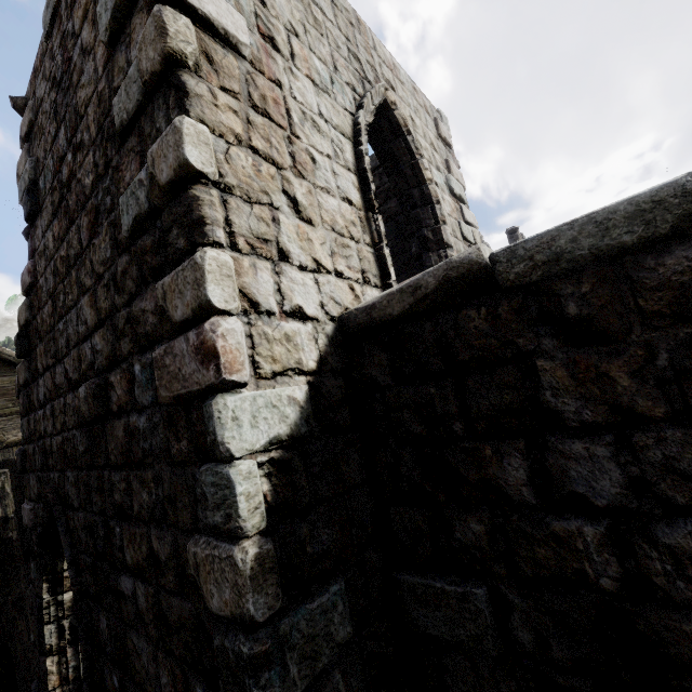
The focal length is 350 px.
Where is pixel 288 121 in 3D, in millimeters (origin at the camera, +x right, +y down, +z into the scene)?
(-492, -1907, 2941)

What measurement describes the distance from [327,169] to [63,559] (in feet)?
19.4

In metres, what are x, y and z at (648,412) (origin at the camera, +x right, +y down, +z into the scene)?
(1.43, 0.31, 1.64)

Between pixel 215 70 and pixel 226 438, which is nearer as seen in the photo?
pixel 226 438

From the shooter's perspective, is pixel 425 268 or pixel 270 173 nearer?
pixel 270 173

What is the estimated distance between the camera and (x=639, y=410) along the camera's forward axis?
1.66 metres

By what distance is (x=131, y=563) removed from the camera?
273cm

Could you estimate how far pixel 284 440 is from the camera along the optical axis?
2092 mm

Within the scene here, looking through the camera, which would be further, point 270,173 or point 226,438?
point 270,173

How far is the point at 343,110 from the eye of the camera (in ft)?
12.4

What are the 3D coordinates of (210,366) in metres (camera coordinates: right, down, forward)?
(-0.73, 0.11, 1.87)

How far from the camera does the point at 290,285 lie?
8.13ft

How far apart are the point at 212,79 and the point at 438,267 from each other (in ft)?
6.64

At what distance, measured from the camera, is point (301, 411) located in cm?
224

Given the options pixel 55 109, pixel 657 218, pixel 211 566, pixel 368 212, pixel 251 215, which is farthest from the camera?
pixel 55 109

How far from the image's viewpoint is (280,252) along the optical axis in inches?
97.8

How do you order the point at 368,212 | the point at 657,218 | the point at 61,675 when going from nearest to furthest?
the point at 657,218 → the point at 368,212 → the point at 61,675

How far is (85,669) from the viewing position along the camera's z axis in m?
3.35

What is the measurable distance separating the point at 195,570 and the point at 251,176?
2.52m

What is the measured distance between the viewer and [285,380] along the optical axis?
2.23 m

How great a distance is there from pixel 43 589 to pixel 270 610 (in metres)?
4.97

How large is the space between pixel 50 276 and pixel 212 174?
350cm

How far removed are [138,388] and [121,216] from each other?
131 centimetres
